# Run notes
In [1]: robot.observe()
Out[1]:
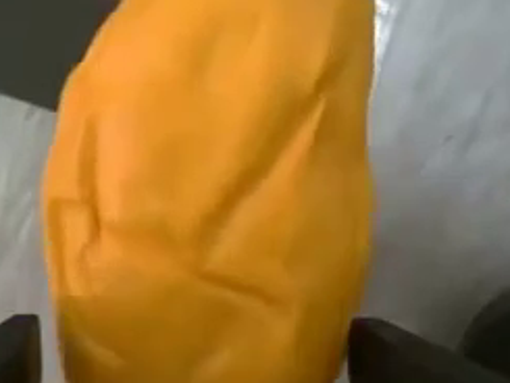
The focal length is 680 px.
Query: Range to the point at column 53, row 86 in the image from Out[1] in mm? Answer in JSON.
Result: {"value_mm": 142}
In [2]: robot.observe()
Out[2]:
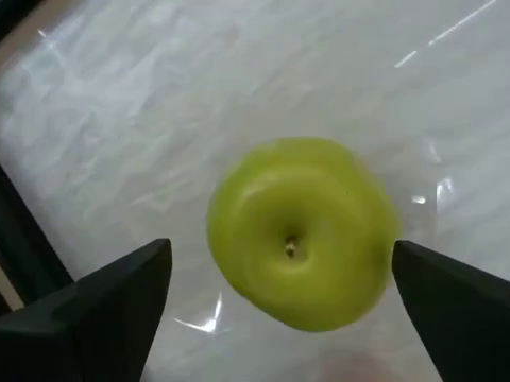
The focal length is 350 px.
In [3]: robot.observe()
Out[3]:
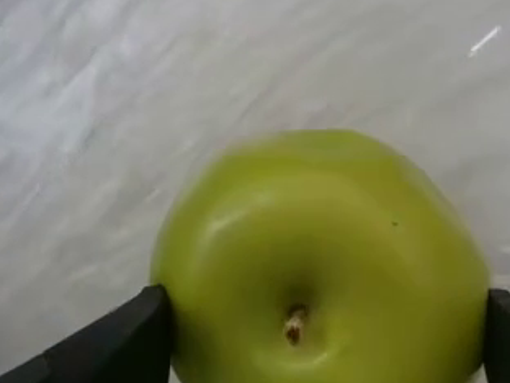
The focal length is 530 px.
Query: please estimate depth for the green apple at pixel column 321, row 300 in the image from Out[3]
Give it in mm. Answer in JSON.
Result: {"value_mm": 103}
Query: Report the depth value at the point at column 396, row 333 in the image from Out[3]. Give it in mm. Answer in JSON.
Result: {"value_mm": 98}
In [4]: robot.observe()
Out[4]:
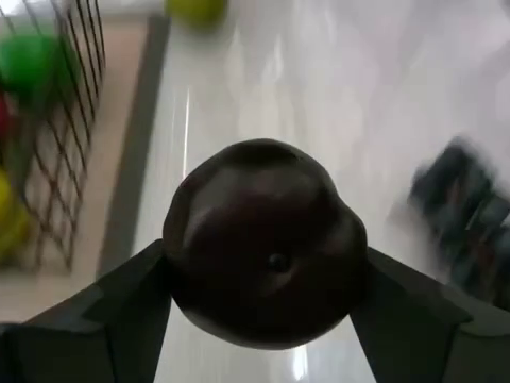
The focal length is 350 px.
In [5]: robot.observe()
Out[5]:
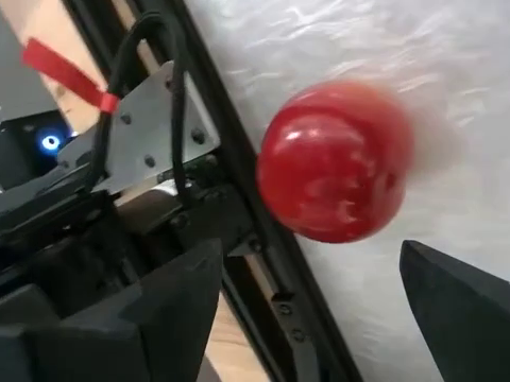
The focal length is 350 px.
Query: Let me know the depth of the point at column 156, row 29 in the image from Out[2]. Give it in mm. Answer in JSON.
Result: {"value_mm": 196}
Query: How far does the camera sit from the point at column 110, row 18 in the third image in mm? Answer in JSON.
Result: {"value_mm": 219}
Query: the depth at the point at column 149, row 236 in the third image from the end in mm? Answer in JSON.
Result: {"value_mm": 218}
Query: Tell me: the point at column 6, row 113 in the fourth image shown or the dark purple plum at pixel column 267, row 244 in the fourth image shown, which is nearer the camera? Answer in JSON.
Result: {"value": "dark purple plum at pixel column 267, row 244 in the fourth image shown"}
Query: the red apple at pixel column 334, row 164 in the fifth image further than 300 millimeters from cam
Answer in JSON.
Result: {"value": false}
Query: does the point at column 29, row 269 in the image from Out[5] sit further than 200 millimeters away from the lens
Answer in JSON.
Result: {"value": false}
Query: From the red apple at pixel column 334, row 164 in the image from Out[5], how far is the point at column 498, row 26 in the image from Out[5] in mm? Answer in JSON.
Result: {"value_mm": 80}
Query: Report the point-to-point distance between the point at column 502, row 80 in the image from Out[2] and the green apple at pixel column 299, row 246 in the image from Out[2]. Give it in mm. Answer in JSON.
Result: {"value_mm": 126}
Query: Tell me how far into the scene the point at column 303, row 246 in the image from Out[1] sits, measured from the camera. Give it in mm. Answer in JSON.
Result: {"value_mm": 91}
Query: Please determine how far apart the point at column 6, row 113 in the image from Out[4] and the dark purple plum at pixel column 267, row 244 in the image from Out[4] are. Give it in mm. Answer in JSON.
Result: {"value_mm": 293}
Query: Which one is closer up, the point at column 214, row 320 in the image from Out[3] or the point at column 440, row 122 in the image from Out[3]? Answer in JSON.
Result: {"value": "point at column 214, row 320 in the image from Out[3]"}
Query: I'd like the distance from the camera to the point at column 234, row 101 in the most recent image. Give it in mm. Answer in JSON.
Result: {"value_mm": 211}
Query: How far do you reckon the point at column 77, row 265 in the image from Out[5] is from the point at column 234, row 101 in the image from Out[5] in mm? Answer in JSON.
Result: {"value_mm": 131}
